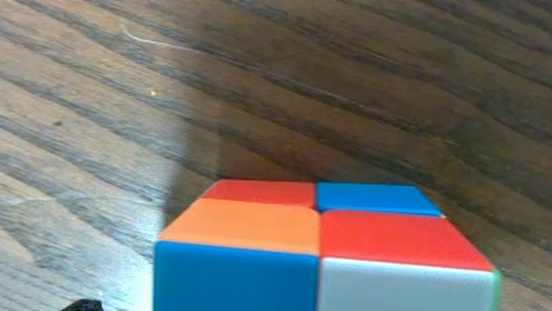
Measured from the camera, the closer of the spot at (194, 228) and the spot at (285, 36) is the spot at (194, 228).
Of the spot at (451, 89) and the spot at (481, 288), the shallower in depth is the spot at (481, 288).
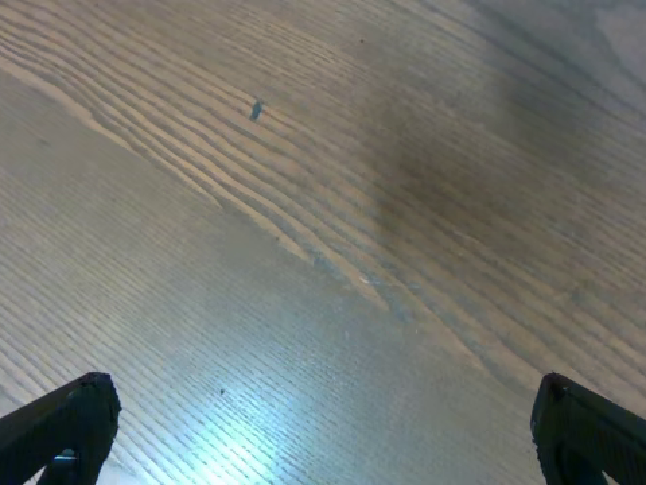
Measured from the camera, the closer of the spot at (307, 422) and the spot at (93, 385) is the spot at (93, 385).
Of the spot at (338, 364) and the spot at (57, 132), the shallower in depth is the spot at (338, 364).
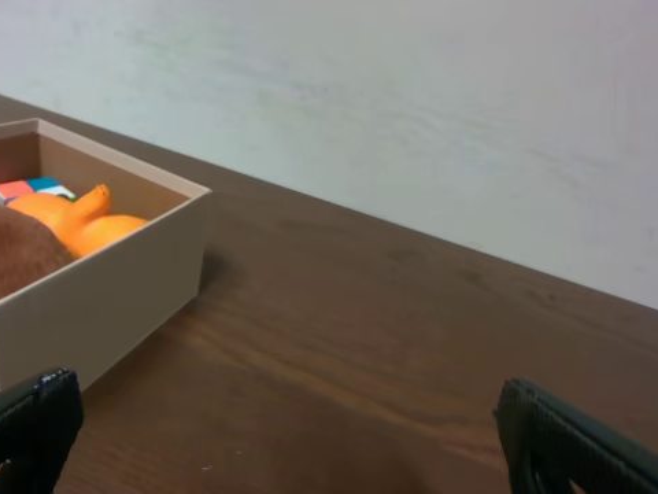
Measured from the camera, the closer of the spot at (32, 258) and the spot at (466, 346) is the spot at (32, 258).
Of the spot at (184, 51) and the spot at (108, 384), the shallower in depth is the spot at (108, 384).
